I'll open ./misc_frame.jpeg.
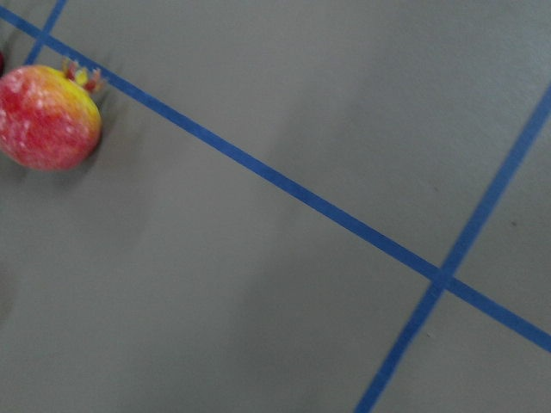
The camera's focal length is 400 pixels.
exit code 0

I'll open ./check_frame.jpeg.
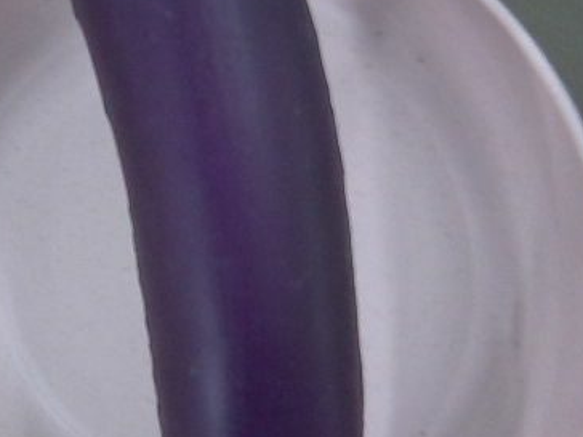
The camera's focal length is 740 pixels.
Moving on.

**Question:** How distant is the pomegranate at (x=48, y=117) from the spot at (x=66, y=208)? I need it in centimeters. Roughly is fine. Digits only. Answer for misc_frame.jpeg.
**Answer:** 9

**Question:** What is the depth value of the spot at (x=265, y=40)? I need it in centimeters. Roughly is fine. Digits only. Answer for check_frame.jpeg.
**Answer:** 9

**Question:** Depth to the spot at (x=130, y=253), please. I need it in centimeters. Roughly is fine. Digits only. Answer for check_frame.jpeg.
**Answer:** 21

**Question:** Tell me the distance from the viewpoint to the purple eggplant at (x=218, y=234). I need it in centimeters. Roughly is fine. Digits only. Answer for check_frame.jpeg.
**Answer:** 9

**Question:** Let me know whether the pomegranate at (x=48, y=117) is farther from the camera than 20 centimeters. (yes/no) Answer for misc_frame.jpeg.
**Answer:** yes

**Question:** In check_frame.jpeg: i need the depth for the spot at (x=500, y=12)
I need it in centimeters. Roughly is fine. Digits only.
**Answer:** 20

